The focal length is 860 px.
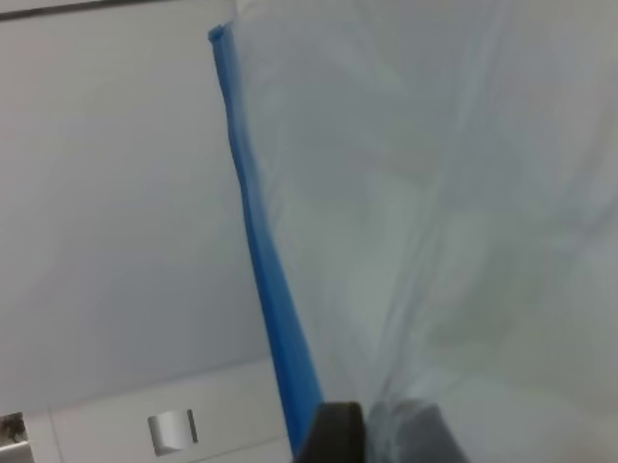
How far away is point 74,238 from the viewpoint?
694 mm

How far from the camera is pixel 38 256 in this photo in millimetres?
692

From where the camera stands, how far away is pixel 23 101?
634mm

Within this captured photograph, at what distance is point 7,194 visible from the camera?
0.662 metres

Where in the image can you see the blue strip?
[265, 272]

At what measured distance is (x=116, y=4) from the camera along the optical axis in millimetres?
628

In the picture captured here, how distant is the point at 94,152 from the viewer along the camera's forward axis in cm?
66.7
